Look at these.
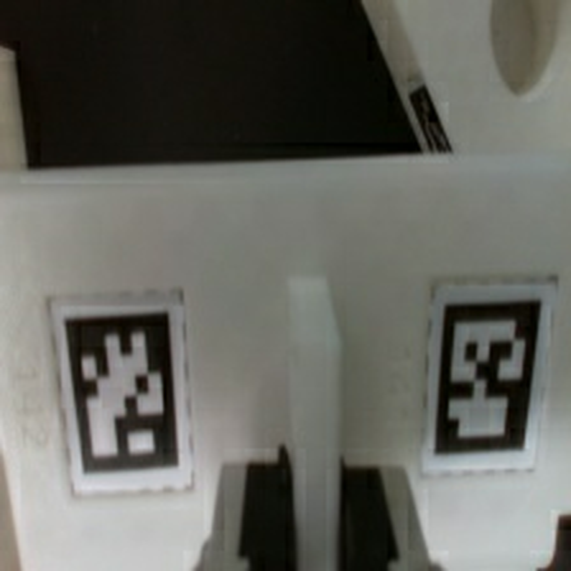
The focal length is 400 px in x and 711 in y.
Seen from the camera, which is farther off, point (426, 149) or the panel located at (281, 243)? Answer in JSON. {"answer": "point (426, 149)"}
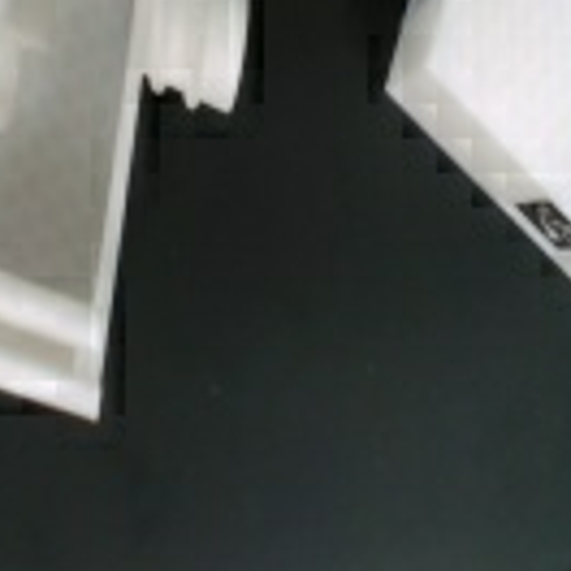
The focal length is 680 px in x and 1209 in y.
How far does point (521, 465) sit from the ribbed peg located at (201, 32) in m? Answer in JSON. {"answer_m": 0.150}
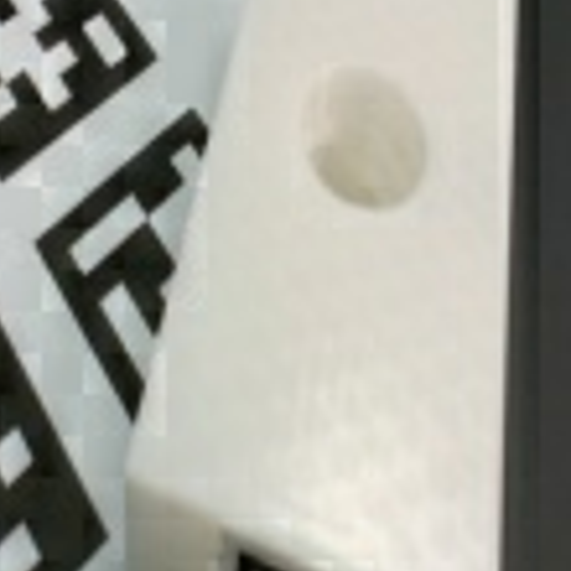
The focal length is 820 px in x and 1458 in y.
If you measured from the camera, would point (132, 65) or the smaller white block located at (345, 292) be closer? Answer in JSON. {"answer": "smaller white block located at (345, 292)"}
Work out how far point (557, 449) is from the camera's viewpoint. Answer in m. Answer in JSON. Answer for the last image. {"answer_m": 0.181}
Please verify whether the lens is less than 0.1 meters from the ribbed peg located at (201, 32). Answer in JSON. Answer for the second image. {"answer": false}
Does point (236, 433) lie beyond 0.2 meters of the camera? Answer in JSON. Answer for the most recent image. {"answer": false}
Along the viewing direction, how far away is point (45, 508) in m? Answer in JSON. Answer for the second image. {"answer_m": 0.207}
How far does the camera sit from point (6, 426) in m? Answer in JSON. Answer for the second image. {"answer_m": 0.203}
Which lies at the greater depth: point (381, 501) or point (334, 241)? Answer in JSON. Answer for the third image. {"answer": "point (334, 241)"}
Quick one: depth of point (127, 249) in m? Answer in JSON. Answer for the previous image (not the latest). {"answer_m": 0.212}
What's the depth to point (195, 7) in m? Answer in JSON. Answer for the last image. {"answer_m": 0.229}
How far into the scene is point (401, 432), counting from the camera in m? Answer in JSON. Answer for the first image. {"answer_m": 0.081}
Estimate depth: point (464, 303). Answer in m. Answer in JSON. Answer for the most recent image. {"answer_m": 0.151}
